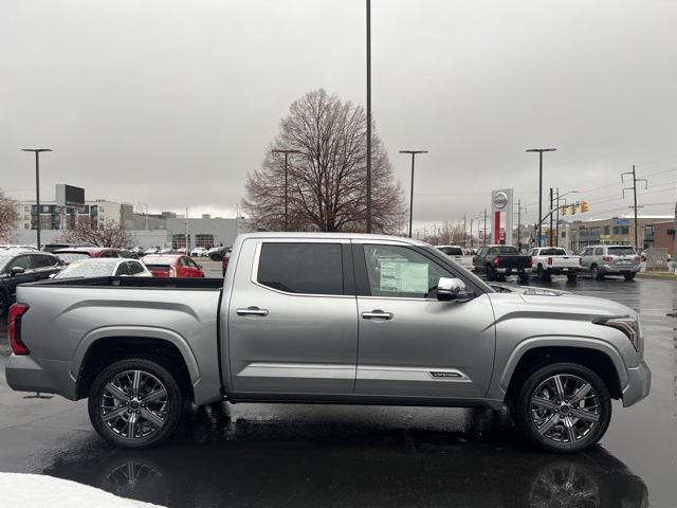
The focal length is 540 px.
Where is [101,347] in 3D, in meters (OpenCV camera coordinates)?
(-2.07, 0.81, 4.67)

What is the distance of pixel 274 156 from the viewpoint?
43.6 metres

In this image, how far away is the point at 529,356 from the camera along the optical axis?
4.67 meters

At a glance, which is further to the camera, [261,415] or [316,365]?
[261,415]

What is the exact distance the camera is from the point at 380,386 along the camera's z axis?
4477 mm

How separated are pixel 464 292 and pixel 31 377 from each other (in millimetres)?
3768

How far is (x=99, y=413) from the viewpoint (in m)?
4.62

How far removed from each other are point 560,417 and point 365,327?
72.7 inches

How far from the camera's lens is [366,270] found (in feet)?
15.4

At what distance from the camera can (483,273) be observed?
97.2 feet

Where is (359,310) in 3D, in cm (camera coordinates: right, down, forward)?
(17, 47, 450)

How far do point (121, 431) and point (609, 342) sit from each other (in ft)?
13.9

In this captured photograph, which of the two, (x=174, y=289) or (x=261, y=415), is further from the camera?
(x=261, y=415)

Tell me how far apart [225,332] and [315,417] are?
168 centimetres

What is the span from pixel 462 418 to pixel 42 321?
409 cm

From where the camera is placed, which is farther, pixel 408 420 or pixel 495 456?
pixel 408 420

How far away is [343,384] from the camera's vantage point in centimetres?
448

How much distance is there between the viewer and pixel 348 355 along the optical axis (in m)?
4.49

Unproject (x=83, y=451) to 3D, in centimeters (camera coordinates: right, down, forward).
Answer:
(-220, 170, 461)

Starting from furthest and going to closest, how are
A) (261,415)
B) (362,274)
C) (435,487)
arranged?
(261,415)
(362,274)
(435,487)

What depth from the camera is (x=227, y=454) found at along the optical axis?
4578 millimetres

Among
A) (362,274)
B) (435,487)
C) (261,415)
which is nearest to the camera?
(435,487)

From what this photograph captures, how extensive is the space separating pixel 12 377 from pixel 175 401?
4.60 ft
